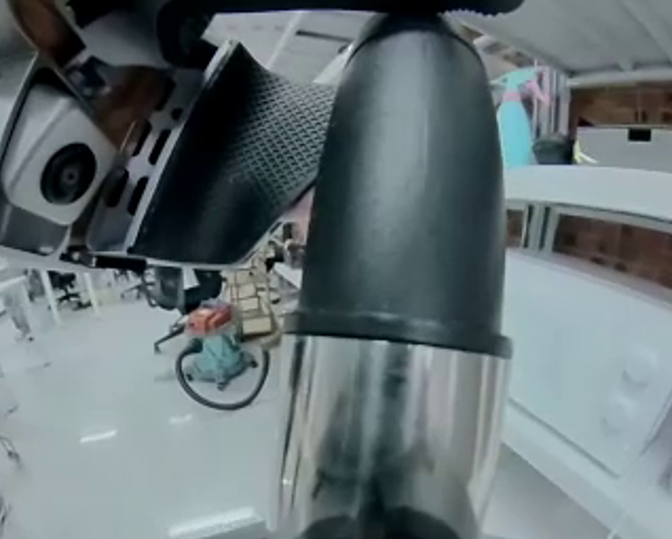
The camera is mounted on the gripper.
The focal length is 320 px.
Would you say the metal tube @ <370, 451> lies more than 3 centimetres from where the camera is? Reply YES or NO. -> YES
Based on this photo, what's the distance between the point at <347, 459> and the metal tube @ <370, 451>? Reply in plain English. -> approx 0.5 centimetres
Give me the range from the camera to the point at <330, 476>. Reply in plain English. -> I'd estimate 5.4 centimetres.
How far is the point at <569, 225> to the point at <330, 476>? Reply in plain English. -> Just about 122.1 centimetres.
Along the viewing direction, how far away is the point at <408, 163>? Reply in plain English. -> Somewhere near 7.1 centimetres.
